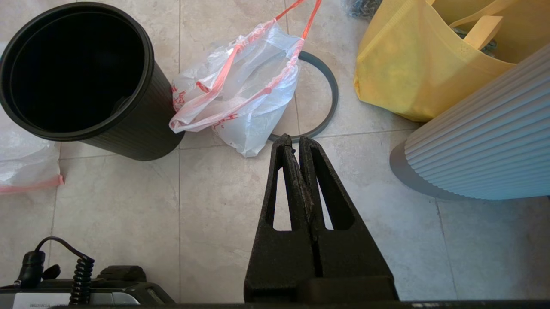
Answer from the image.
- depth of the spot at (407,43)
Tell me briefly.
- 530 millimetres, roughly.
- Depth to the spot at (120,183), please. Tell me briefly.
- About 667 millimetres.
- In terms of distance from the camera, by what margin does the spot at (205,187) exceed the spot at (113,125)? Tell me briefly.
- Estimated 235 millimetres.
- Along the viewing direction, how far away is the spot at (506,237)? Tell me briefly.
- About 635 millimetres.
